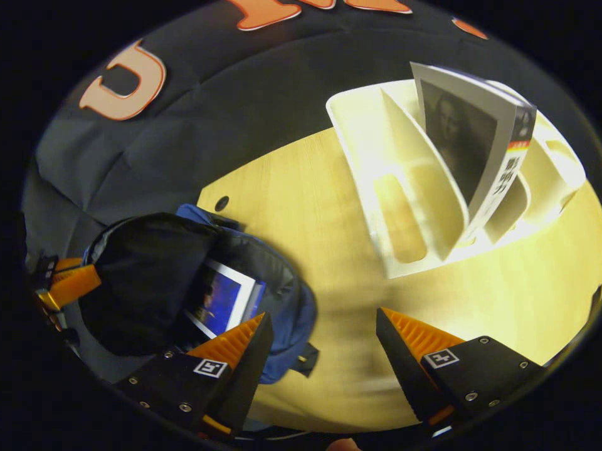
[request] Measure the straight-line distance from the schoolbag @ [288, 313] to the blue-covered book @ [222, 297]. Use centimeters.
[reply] 12.6 cm.
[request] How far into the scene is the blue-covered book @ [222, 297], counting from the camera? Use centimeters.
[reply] 30.9 cm.
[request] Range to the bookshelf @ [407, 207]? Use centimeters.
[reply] 29.1 cm.
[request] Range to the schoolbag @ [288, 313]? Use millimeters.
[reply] 263 mm.
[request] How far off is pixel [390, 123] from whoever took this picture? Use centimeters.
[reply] 25.3 cm.
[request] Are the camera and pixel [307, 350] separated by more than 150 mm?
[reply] Yes.
